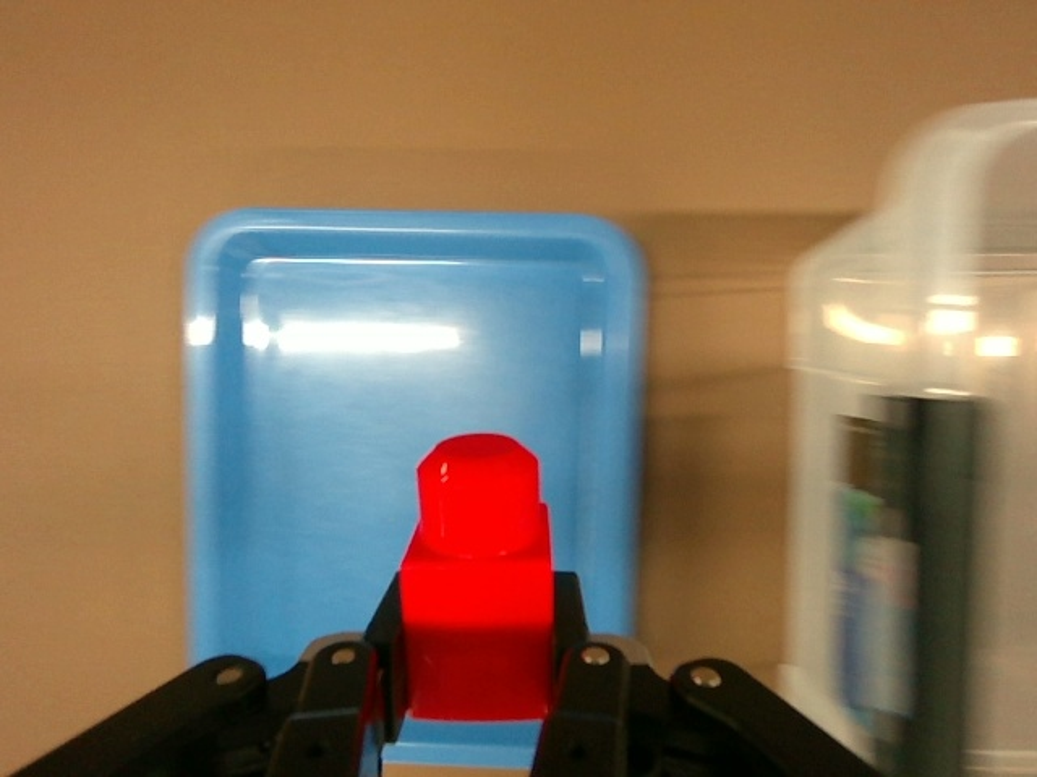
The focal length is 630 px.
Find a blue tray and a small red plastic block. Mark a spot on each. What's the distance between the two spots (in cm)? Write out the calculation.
Blue tray: at (358, 339), depth ≈ 38.8 cm
Small red plastic block: at (477, 575), depth ≈ 12.5 cm
Gap across the image ≈ 11.7 cm
Depth gap = 38.8 − 12.5 = 26.3 cm
Total distance = √(gap across the image² + depth gap²) = √(11.7² + 26.3²) = 28.8 cm
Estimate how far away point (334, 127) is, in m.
0.381
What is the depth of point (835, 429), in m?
0.350
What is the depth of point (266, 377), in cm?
39.1
